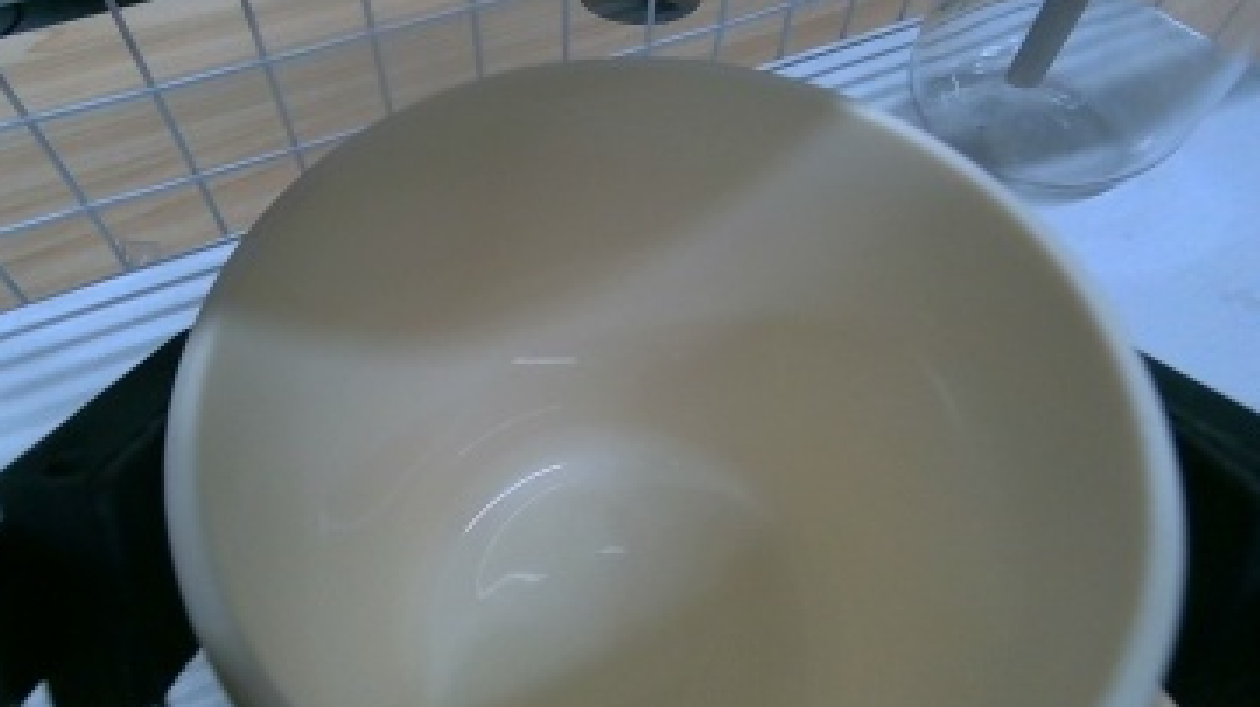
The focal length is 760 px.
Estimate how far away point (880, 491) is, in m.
0.09
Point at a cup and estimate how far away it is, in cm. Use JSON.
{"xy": [670, 404], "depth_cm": 11.7}
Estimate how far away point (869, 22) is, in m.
0.27
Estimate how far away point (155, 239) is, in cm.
21.7
